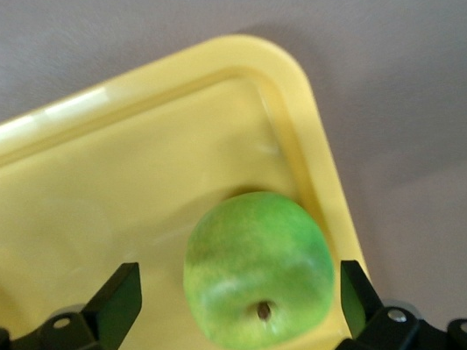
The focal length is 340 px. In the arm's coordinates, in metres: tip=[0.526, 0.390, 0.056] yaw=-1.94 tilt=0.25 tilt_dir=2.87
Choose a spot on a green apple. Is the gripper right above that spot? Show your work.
Green apple: pixel (259, 270)
Spot straight below the gripper: (240, 267)
Error right in the image ≈ 0.008 m
Error up in the image ≈ 0.003 m
Image right, in the arm's axes = (cos(yaw), sin(yaw)) = (cos(-1.94), sin(-1.94)) = (-0.361, -0.933)
Image up, in the arm's axes = (-sin(yaw), cos(yaw)) = (0.933, -0.361)
Move = error right × image right + error up × image up = 0.008 × (-0.361, -0.933) + 0.003 × (0.933, -0.361) = (0.000, -0.009) m
New position = tip + move = (0.526, 0.390) + (0.000, -0.009) = (0.526, 0.381) m
Length of the move = √(0.000² + (-0.009)²) = 0.009 m
Lined up (within 0.02 m)? 0.009 < 0.02, so yes
